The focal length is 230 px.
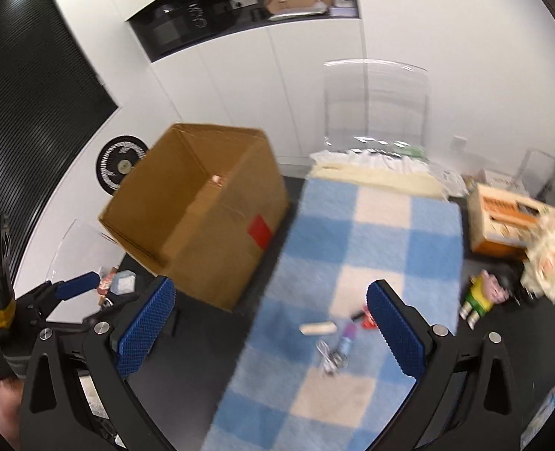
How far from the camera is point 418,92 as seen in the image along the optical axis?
2.204 ft

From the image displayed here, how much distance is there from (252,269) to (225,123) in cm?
124.4

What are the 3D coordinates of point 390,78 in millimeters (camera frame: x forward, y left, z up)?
(721, -469, 592)

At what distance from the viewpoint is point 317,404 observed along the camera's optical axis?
311 mm

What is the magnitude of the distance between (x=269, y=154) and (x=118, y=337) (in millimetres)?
368

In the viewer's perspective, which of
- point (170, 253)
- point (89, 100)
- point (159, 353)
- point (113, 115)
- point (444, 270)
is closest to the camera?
point (444, 270)

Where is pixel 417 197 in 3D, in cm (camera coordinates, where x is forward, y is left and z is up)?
(45.5, -32.0, 5.9)

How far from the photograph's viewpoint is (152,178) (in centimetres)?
46.9

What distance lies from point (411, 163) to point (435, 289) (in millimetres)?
660

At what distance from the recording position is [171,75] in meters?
1.109

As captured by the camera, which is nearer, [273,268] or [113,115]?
[273,268]

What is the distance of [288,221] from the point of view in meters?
0.512

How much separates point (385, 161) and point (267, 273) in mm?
719

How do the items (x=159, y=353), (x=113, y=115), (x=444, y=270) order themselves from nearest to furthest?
1. (x=444, y=270)
2. (x=159, y=353)
3. (x=113, y=115)

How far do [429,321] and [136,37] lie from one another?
1825mm

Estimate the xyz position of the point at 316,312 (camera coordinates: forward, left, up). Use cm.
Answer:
(39.9, -7.2, -16.0)

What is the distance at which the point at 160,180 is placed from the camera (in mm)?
491

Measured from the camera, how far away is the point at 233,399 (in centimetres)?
34.2

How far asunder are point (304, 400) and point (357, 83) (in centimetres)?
114.4

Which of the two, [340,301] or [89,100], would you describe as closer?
[340,301]

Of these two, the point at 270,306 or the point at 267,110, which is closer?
the point at 270,306

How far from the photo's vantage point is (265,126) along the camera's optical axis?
4.374ft

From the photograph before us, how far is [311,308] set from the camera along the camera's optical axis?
0.405 m
